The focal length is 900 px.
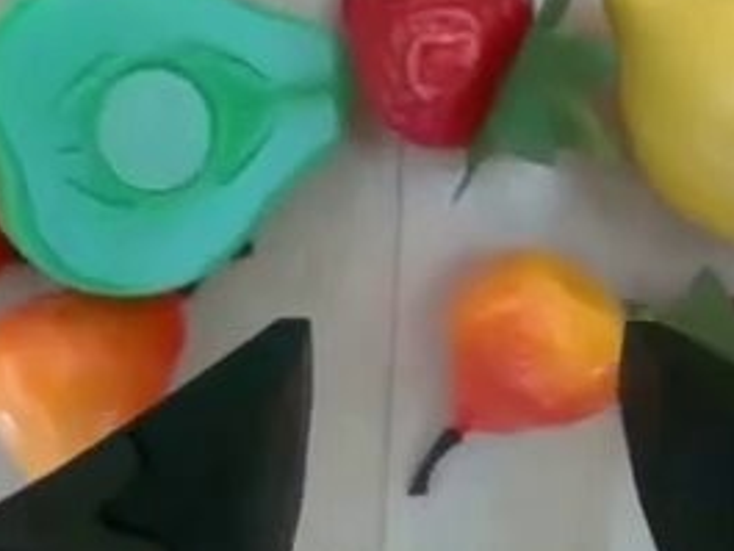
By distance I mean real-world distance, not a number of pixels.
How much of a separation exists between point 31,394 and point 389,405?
0.201 ft

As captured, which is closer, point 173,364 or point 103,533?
point 103,533

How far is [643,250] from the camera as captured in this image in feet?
0.552

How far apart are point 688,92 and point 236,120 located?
2.80 inches

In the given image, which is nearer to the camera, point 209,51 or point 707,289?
point 209,51

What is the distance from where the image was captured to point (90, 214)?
0.130m

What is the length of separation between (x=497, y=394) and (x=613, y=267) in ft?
0.119

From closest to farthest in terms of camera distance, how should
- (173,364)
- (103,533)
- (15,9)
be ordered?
(103,533) < (15,9) < (173,364)

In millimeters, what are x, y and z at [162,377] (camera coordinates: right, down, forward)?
(-33, 16, 146)

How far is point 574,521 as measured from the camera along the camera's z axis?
0.171 m

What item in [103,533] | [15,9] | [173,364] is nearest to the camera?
[103,533]

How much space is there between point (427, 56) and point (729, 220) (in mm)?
57

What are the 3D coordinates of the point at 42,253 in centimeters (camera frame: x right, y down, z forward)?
(-4.6, -0.3, 12.8)

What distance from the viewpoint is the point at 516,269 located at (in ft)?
0.496

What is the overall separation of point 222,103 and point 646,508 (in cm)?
8.4

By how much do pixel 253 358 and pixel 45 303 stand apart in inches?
2.37

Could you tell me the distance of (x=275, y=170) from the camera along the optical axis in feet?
0.473

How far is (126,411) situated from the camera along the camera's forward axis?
139mm

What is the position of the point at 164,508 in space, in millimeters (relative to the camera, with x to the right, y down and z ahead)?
(-14, 16, 64)

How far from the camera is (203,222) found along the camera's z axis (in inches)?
5.44

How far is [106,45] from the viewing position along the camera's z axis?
0.418ft

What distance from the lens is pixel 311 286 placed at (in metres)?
0.161

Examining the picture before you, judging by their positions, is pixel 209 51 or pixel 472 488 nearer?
pixel 209 51
